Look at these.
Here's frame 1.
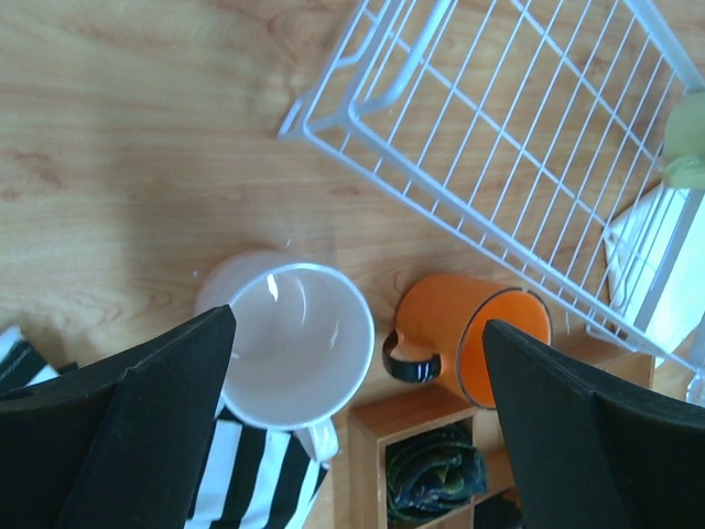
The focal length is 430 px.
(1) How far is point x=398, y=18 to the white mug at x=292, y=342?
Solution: ~24.9 cm
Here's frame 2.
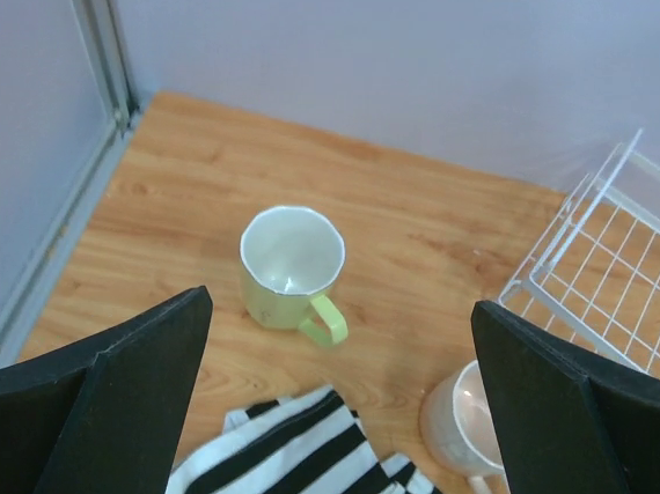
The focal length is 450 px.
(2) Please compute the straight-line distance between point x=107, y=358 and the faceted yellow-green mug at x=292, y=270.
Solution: ~36.0 cm
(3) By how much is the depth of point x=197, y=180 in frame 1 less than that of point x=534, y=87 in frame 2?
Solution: 22.0 cm
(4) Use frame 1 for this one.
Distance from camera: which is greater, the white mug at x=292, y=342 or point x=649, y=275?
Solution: point x=649, y=275
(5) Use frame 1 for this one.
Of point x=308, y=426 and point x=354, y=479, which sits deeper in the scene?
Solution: point x=354, y=479
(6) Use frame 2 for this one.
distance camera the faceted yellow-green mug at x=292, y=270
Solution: ~44.7 cm
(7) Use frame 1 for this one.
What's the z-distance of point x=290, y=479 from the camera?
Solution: ~31.1 cm
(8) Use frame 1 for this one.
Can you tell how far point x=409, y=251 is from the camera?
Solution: ~34.9 cm
